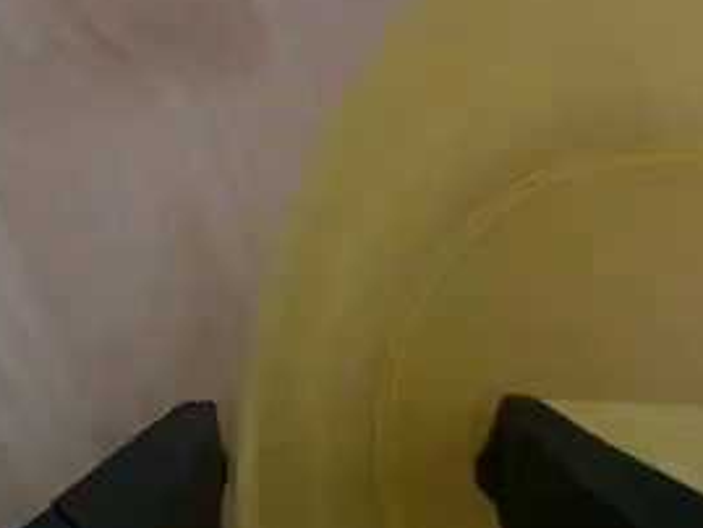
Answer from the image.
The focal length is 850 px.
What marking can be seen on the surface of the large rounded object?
A thin, pale curved line
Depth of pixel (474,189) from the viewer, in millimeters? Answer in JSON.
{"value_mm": 118}
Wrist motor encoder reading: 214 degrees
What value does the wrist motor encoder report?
The wrist motor encoder reports 214 degrees.
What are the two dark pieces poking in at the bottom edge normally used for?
They are normally used for grasping and holding objects.
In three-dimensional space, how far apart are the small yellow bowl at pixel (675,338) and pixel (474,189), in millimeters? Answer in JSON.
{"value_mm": 34}
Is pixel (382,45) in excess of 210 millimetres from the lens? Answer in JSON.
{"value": false}
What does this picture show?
A blurry close-up of a rounded yellow dish-like object on a pale pinkish-grey surface, with two dark gripper fingers at the bottom edge.
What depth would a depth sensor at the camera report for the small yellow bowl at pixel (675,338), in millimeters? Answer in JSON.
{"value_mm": 119}
